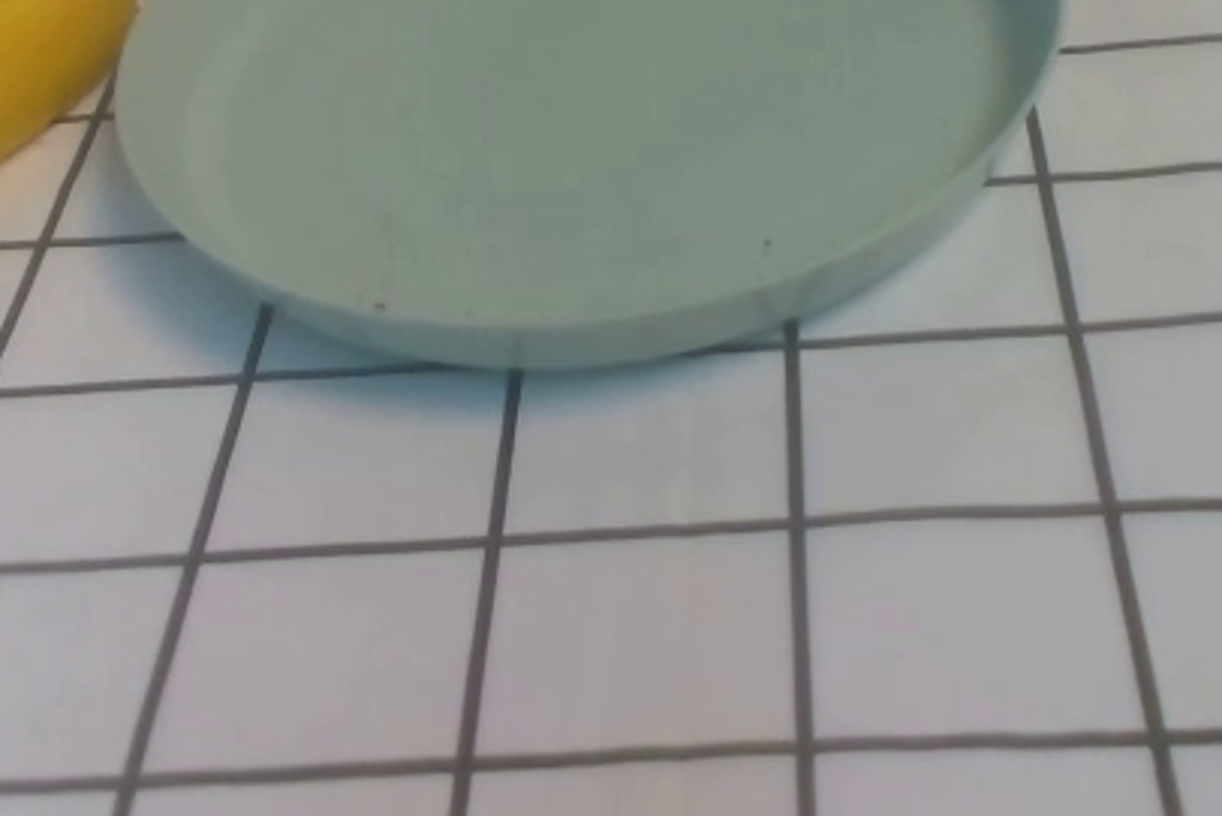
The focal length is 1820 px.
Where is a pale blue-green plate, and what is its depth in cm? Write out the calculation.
Pixel: (582, 58)
Edge pixels: (116, 115), (1060, 29)
Span in the image = √((1060 − 116)² + (115 − 29)²) = 948 px
Physical span ≈ 18.8 cm
Distance = focal length × physical span ÷ span in the image = 1820 × 18.8 ÷ 948 = 36.1 cm
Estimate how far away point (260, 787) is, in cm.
26.3
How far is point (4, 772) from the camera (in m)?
0.270
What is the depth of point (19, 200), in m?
0.374
